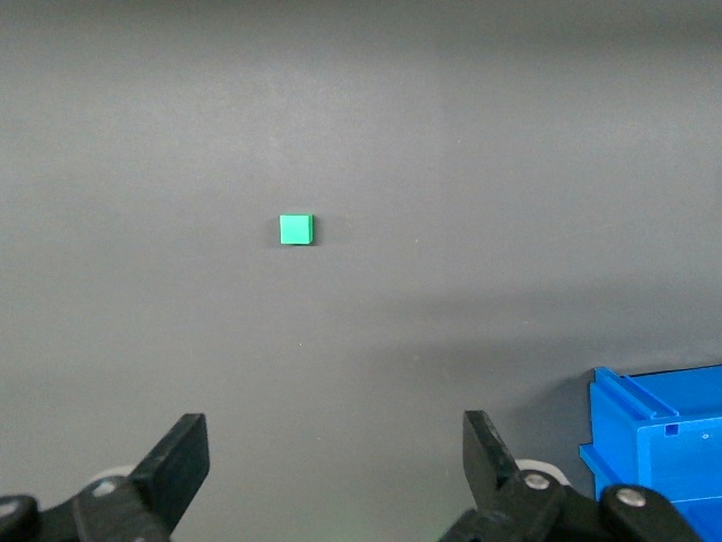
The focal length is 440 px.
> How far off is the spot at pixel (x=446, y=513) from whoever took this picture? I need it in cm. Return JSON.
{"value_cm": 64.7}
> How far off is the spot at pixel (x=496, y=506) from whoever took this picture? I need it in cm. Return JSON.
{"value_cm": 9.6}
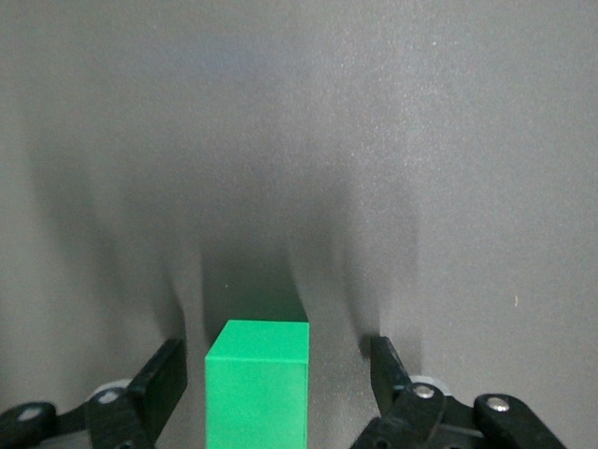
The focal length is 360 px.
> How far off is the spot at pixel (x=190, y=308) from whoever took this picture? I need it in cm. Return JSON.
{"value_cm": 15.2}
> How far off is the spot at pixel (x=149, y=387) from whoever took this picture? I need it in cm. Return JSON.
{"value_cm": 11.8}
